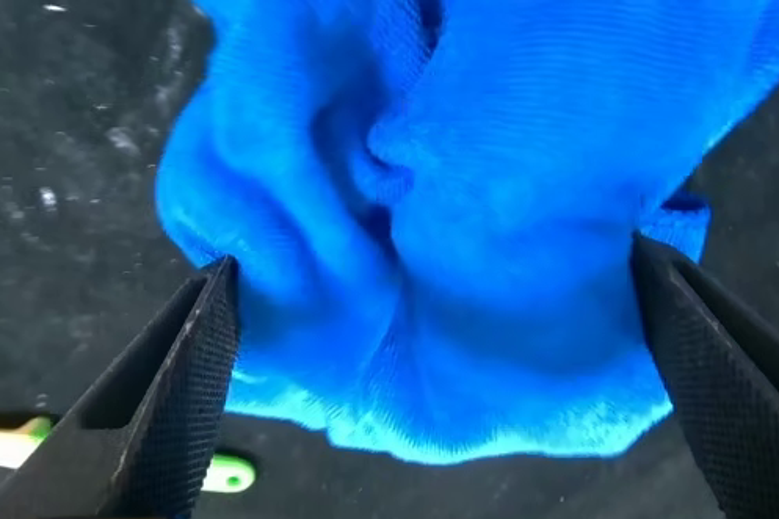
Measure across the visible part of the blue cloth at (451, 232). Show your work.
Physical span ≈ 12.6 cm
Endpoints: (168, 232), (704, 232)
Apparent span = 704 − 168 = 536 px
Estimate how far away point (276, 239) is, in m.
0.102
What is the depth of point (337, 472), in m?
0.190
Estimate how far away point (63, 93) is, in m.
0.130
